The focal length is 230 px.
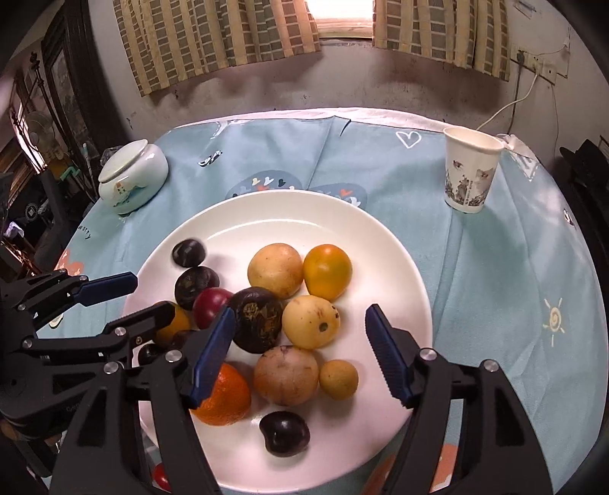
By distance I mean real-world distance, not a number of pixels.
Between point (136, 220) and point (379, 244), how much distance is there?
1.103ft

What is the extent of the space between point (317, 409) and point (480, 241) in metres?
0.216

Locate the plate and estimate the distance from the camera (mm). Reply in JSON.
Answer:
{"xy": [381, 244], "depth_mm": 179}

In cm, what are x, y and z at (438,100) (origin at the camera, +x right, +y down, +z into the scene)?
(50.5, -54.6, 62.5)

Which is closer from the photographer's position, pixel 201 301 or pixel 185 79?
pixel 201 301

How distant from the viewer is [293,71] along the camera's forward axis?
0.701m

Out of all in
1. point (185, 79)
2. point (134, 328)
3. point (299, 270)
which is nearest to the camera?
point (134, 328)

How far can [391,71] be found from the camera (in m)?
0.603

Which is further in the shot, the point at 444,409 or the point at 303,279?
the point at 303,279

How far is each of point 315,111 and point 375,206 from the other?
27.6cm

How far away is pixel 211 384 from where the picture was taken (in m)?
0.075

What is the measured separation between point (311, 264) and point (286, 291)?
0.028 meters

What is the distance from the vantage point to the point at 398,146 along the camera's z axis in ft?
0.970

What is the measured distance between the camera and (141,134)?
1.070 metres

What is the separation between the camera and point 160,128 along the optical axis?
40.05 inches

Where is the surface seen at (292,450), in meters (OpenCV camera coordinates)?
(-0.005, 0.120, 0.100)

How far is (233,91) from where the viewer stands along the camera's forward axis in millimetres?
808

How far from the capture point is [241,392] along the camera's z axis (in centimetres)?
12.1
